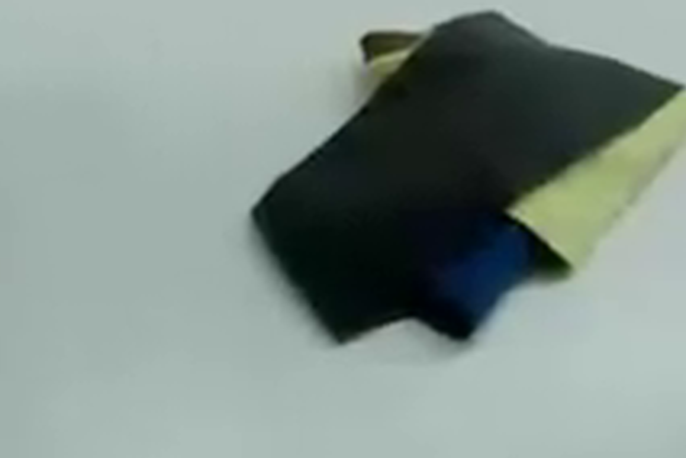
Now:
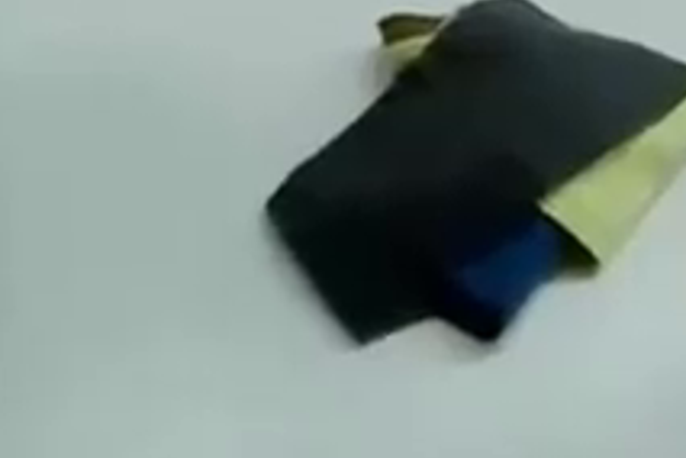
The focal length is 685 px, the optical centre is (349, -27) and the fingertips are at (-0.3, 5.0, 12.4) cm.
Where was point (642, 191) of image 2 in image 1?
[614, 199]
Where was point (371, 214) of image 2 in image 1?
[352, 221]
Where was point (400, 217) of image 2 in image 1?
[379, 224]
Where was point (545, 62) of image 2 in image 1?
[520, 77]
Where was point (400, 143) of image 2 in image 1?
[380, 154]
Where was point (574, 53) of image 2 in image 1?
[549, 67]
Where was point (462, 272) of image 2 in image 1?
[437, 275]
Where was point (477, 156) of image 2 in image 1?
[454, 165]
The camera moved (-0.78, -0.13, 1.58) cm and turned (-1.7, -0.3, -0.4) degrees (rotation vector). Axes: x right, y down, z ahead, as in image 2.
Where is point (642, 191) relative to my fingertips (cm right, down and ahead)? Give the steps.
Same point in image 1: (614, 199)
Lens distortion: too large to triangulate
Depth: about 31.7 cm
Right of the camera: about 15.1 cm
Down from the camera: about 11.3 cm
From the fingertips = (right, down, depth) - fingertips = (15.1, 11.3, 31.7) - (-0.3, 5.0, 12.4) = (15.4, 6.3, 19.3) cm
Between the fingers? no
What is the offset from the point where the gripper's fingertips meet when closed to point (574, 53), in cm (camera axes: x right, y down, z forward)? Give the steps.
Same point in image 1: (549, 67)
Lens distortion: too large to triangulate
Depth: about 35.3 cm
Right of the camera: about 12.1 cm
Down from the camera: about 4.3 cm
From the fingertips = (right, down, depth) - fingertips = (12.1, 4.3, 35.3) - (-0.3, 5.0, 12.4) = (12.4, -0.7, 22.9) cm
Between the fingers? no
